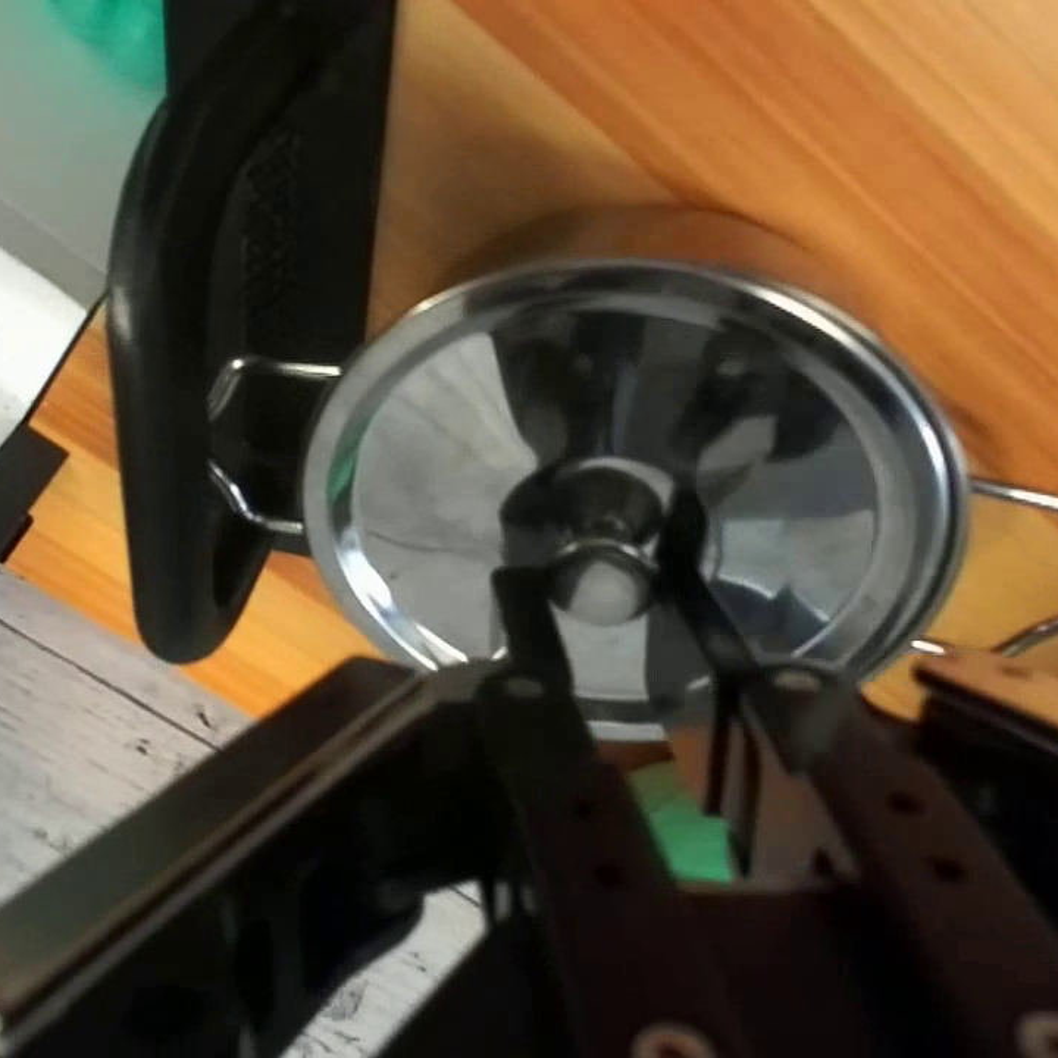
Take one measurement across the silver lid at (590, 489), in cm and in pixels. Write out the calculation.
Real size ≈ 10.4 cm
Endpoints: (305, 473), (965, 511)
Size in the image = sqrt((965 - 305)^2 + (511 - 473)^2) = 661 px
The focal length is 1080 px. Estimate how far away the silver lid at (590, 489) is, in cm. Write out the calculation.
Depth = focal length * real size / size in the image = 1080 * 10.4 / 661 = 17.0 cm
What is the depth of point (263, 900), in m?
0.099
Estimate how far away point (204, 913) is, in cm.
9.2
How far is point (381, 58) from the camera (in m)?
0.152
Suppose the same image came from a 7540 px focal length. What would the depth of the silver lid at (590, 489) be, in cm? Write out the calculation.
Depth = focal length * real size / size in the image = 7540 * 10.4 / 661 = 118.6 cm
